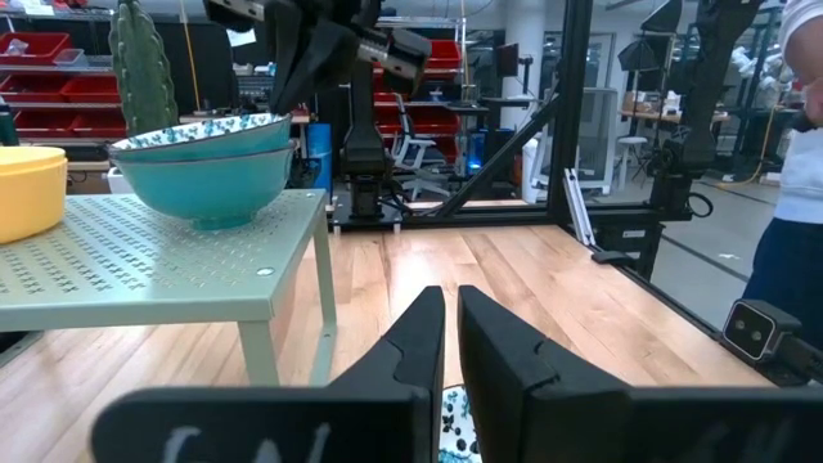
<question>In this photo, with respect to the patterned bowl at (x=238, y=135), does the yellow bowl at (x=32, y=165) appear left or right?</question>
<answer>left</answer>
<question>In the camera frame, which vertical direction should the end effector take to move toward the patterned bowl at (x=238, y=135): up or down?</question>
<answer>up</answer>
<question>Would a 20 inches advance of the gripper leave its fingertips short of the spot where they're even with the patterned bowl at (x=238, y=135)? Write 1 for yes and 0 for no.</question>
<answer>0</answer>
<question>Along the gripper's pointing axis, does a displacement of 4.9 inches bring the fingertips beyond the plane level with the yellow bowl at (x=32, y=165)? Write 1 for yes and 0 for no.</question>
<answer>0</answer>
